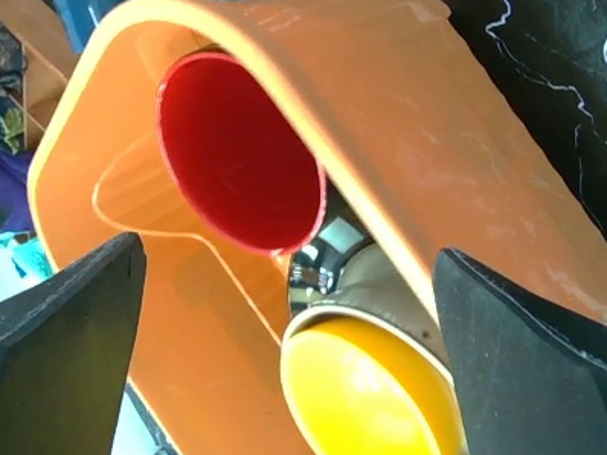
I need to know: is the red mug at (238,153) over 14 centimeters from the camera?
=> yes
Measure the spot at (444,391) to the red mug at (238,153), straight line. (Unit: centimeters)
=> 16.2 centimeters or so.
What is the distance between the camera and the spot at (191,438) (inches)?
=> Estimated at 16.2 inches.
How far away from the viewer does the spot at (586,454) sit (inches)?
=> It's about 3.0 inches away.
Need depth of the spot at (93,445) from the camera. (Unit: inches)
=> About 4.6 inches from the camera.
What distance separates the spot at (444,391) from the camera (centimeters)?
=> Close to 29.3 centimeters.
